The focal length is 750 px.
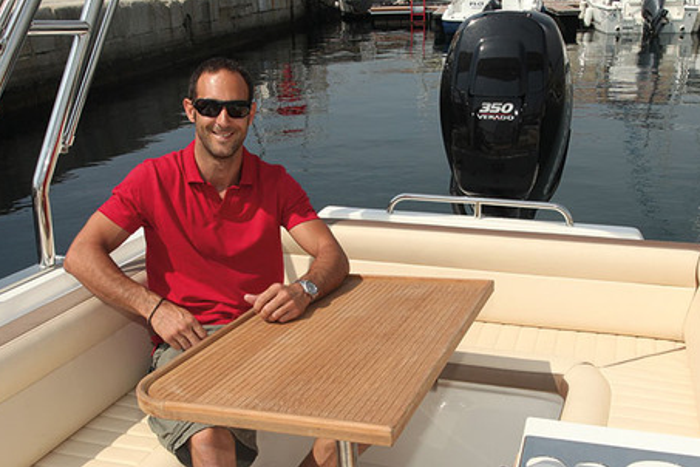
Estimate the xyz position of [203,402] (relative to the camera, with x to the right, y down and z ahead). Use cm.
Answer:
(-28, 32, 142)

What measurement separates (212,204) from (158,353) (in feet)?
1.51

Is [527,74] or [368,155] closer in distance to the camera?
[527,74]

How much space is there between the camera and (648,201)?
7221 millimetres

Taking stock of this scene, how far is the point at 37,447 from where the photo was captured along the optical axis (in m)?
2.04

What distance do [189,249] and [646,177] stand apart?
22.7 feet

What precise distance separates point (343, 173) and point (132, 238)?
593 cm

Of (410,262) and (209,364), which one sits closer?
(209,364)

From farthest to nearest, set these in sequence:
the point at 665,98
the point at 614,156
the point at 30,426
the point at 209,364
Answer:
1. the point at 665,98
2. the point at 614,156
3. the point at 30,426
4. the point at 209,364

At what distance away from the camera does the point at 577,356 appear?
267 cm

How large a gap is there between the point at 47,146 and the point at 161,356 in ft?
2.68

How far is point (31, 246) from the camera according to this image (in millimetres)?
6511

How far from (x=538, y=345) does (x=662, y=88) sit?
38.6ft

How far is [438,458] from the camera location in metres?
2.55

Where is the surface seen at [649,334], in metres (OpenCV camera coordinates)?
(1.13, 0.38, 2.77)

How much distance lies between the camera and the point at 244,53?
19465 millimetres

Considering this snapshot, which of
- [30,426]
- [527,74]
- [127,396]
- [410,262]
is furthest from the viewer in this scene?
[527,74]

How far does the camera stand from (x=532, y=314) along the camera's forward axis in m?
2.93

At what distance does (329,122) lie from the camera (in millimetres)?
11361

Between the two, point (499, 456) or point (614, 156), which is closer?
point (499, 456)

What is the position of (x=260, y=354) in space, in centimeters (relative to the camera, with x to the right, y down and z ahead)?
(-20, 27, 168)

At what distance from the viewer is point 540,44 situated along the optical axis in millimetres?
4114

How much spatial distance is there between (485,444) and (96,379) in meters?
1.28
